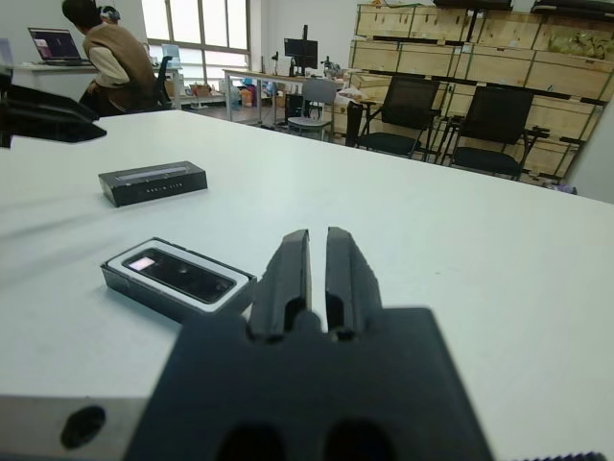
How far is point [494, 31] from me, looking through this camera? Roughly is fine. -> Somewhere near 229 centimeters.
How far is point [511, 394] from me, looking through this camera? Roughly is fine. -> Somewhere near 18 centimeters.
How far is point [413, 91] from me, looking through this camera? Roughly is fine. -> Somewhere near 242 centimeters.
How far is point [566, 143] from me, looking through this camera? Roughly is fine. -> Somewhere near 218 centimeters.
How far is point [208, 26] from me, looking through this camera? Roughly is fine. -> Somewhere near 412 centimeters.
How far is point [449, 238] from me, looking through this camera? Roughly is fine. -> Somewhere near 35 centimeters.
